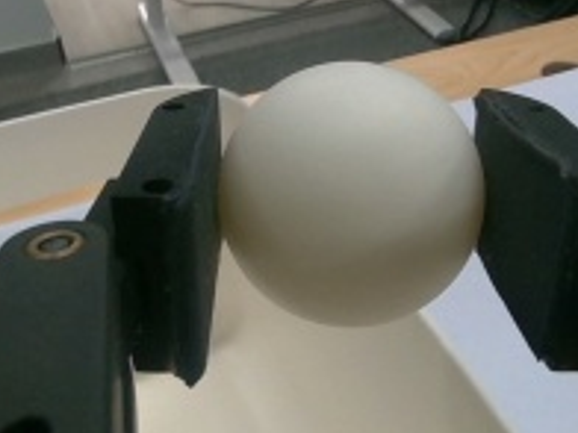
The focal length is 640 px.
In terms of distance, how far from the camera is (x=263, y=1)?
6.723ft

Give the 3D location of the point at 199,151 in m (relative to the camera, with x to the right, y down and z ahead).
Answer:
(-0.013, -0.009, 0.093)

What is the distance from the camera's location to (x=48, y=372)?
5.9 cm

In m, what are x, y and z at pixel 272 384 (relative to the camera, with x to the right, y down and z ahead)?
(-0.007, 0.079, 0.304)

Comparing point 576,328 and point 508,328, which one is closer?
point 576,328

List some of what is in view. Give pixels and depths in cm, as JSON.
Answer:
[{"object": "cream ball", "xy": [352, 189], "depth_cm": 9.9}]

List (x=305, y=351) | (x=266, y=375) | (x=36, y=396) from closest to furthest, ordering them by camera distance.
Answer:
(x=36, y=396), (x=305, y=351), (x=266, y=375)

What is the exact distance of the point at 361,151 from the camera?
0.099 metres

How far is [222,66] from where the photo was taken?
1.760 meters

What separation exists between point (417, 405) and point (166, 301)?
12.0 cm

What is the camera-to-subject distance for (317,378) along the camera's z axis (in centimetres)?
25.9

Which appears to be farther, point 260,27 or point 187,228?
point 260,27

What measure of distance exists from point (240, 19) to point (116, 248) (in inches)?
77.88

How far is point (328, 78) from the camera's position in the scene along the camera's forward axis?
0.106m

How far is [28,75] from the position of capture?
67.39 inches

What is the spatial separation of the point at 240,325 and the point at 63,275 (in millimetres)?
255

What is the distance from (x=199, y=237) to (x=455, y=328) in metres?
0.280

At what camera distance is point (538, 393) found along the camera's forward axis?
313 millimetres
